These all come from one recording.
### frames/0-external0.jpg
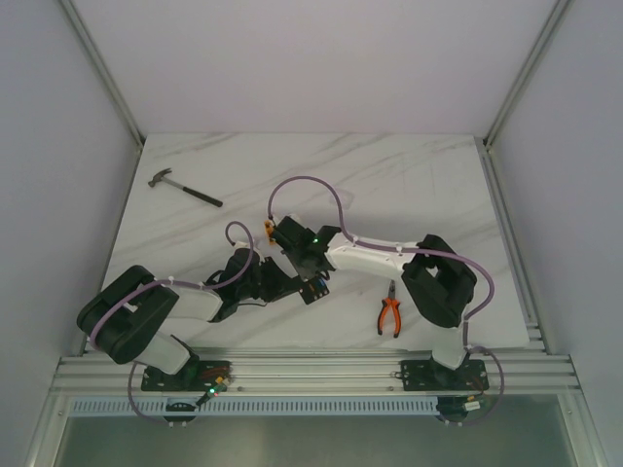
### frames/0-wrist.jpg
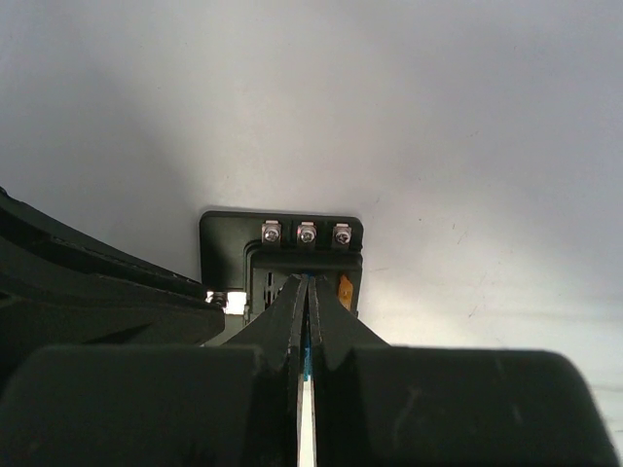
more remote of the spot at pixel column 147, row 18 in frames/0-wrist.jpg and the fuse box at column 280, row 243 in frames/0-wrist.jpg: the fuse box at column 280, row 243 in frames/0-wrist.jpg
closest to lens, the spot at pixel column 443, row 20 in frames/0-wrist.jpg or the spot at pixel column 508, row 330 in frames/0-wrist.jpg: the spot at pixel column 443, row 20 in frames/0-wrist.jpg
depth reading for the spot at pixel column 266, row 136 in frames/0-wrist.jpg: 0.146 metres
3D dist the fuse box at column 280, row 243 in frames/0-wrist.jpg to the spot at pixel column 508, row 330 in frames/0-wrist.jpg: 0.132 metres
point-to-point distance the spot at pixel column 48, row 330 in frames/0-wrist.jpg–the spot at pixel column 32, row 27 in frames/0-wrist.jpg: 0.102 metres
